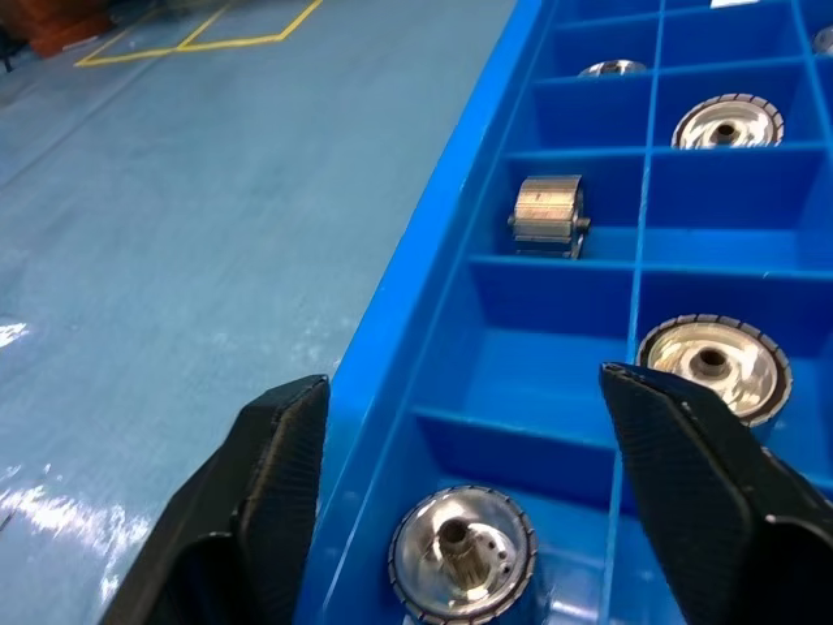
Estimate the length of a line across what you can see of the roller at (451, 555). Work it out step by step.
Real size ~ 3.6 cm
Endpoints: (388, 555), (535, 555)
Size in pixels = 535 - 388 = 147 px
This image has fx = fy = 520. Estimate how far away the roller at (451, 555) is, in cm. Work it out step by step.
Distance from the camera = focal length * real size / size in pixels = 520 * 3.6 / 147 = 12.7 cm
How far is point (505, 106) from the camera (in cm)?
21.1
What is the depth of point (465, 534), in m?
0.13
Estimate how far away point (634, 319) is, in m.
0.16
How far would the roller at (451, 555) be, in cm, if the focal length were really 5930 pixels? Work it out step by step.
Distance from the camera = focal length * real size / size in pixels = 5930 * 3.6 / 147 = 145.2 cm
